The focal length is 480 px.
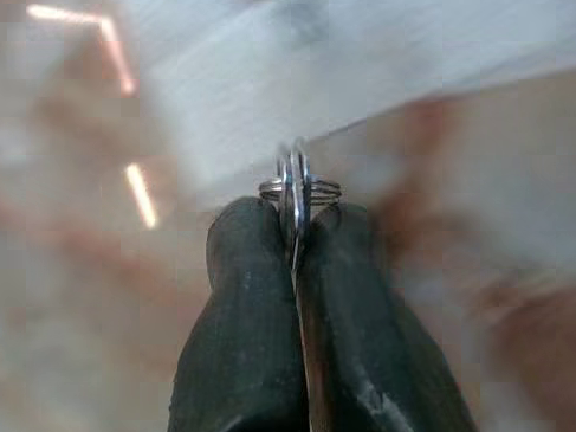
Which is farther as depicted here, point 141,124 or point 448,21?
point 141,124

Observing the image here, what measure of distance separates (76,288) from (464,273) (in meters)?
0.140

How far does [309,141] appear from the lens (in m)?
0.119

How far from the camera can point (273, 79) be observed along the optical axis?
11.7 cm

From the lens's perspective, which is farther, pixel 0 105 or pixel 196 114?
pixel 0 105

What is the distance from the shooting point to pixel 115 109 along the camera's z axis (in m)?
0.140

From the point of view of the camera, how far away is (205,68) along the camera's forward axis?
0.405 ft

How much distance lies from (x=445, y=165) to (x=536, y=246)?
0.093 feet

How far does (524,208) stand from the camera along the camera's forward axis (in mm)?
111

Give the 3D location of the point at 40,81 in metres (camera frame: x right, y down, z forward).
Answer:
(-0.079, -0.043, 0.146)

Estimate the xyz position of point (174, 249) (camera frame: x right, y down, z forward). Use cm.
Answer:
(-3.7, 1.1, 15.4)

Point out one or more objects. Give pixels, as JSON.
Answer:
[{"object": "key ring", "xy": [293, 192]}]

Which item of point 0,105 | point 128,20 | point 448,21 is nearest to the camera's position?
point 448,21

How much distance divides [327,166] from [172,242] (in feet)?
0.204

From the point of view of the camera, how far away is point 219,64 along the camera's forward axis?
0.400 ft

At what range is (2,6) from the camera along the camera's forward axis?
0.457 ft

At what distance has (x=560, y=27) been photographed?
0.096 metres

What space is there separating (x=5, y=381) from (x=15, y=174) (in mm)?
122
